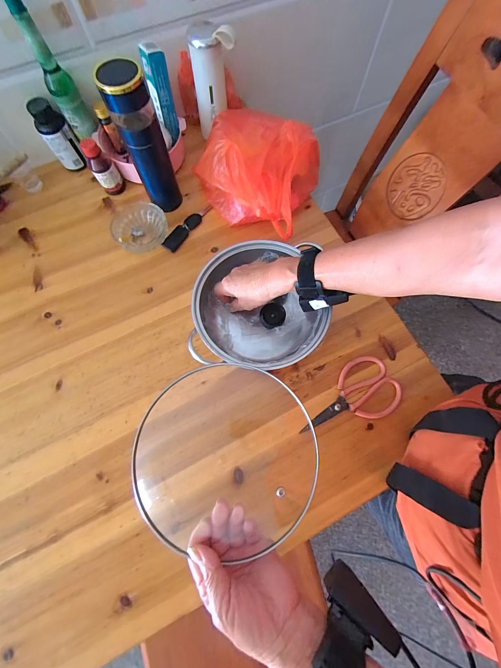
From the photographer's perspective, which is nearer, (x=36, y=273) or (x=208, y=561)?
(x=208, y=561)

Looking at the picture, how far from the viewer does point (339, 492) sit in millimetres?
401

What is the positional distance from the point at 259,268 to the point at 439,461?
1.119 feet

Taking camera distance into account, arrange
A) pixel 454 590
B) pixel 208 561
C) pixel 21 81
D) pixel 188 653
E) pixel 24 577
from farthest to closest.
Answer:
1. pixel 188 653
2. pixel 21 81
3. pixel 24 577
4. pixel 454 590
5. pixel 208 561

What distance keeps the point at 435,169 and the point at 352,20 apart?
0.432m

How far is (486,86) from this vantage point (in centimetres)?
50.3

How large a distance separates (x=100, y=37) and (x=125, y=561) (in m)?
0.843

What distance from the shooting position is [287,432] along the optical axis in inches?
16.74

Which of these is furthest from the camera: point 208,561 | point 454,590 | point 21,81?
point 21,81

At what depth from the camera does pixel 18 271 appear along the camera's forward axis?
1.674 ft

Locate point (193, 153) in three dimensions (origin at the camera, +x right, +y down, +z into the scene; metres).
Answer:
(-0.127, -0.403, 0.594)

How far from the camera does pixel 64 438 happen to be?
16.83 inches

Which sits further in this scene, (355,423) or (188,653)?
(188,653)

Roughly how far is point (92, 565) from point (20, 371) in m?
0.325

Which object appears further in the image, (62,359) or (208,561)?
(62,359)

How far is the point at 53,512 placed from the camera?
397 millimetres

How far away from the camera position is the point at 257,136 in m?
0.505

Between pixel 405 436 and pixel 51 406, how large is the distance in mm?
579

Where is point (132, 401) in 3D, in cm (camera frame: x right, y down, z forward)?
(-19.7, 11.2, 44.3)

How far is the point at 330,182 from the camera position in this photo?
119.3 centimetres

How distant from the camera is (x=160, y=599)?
0.362 m

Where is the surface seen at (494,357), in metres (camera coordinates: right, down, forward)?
(1.107, 0.108, 1.206)

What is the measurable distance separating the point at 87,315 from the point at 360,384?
1.630 feet
